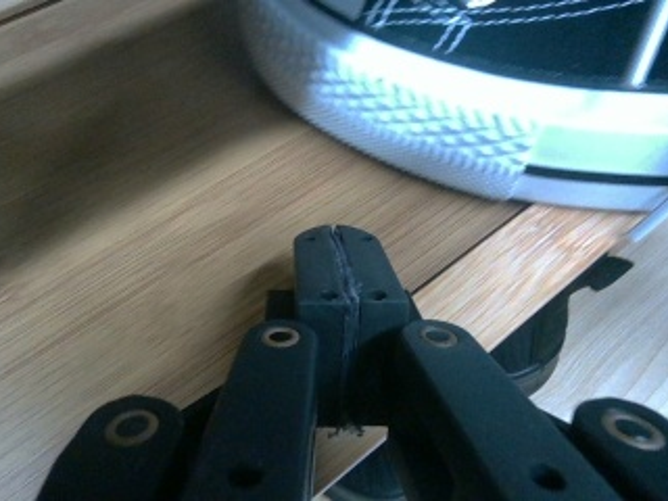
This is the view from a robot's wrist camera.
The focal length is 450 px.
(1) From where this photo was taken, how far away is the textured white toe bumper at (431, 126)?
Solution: Approx. 12.0 cm
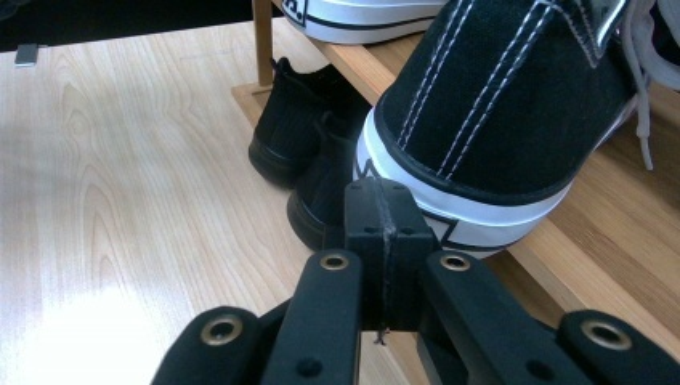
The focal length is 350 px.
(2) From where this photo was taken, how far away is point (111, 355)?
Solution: Approx. 25.9 cm
